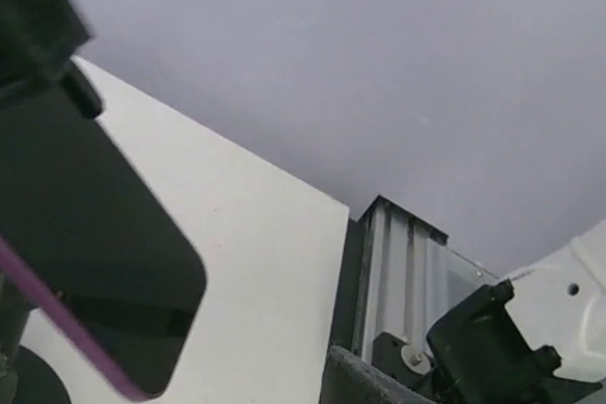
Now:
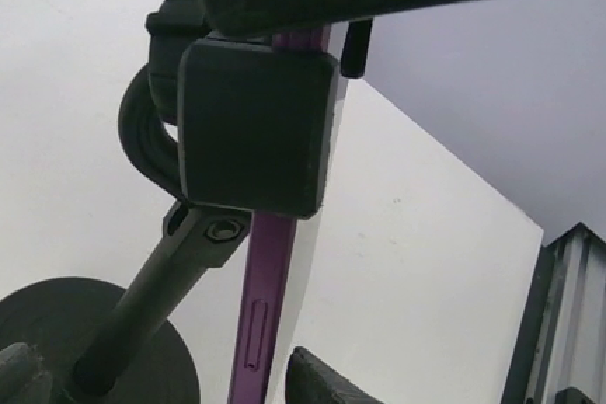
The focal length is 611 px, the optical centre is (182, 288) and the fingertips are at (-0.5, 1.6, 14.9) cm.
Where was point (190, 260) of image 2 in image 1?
[15, 306]
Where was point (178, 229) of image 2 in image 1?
out of view
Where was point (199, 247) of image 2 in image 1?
[12, 294]
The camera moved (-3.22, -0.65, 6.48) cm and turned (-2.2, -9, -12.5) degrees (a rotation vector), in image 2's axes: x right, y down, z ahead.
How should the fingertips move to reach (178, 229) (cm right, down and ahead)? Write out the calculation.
Same point in image 1: out of view, so can't triangulate
Depth by eye ≈ 17.7 cm
Right of the camera = (x − centre x) × depth / focal length = (178 − 182) × 17.7 / 611 = -0.1 cm
Down from the camera = (y − centre y) × depth / focal length = (229 − 288) × 17.7 / 611 = -1.7 cm
Offset = (right, down, depth) − fingertips = (-0.1, -1.7, 17.7) − (-0.5, 1.6, 14.9) = (0.4, -3.3, 2.8) cm
Is that point where the fingertips would close? no
